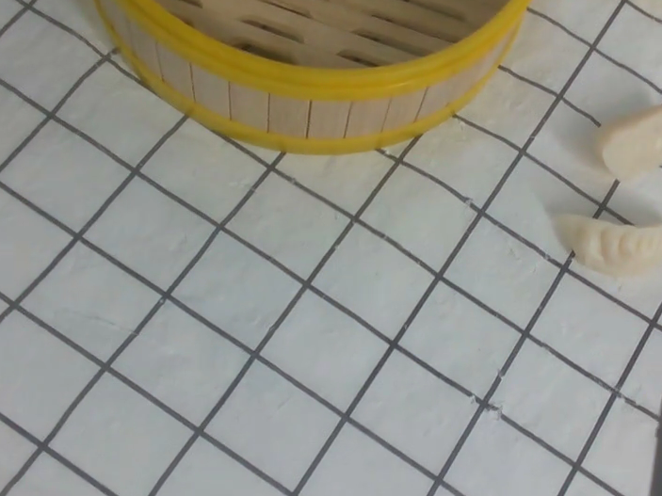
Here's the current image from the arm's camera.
From this vantage point, how far off is point <655, 261>?
16 inches
From this vantage point, how far off is point <54, 231>?
15 inches
From this vantage point, how far off is point <59, 448>?
14 inches
From this vantage point, how far off is point <112, 198>?
16 inches
From this vantage point, how far off is point <334, 97>?
15 inches
From this vantage point, how far off is point <332, 6>?
17 inches
How far is point <177, 454> from where the picture was taken?
14 inches
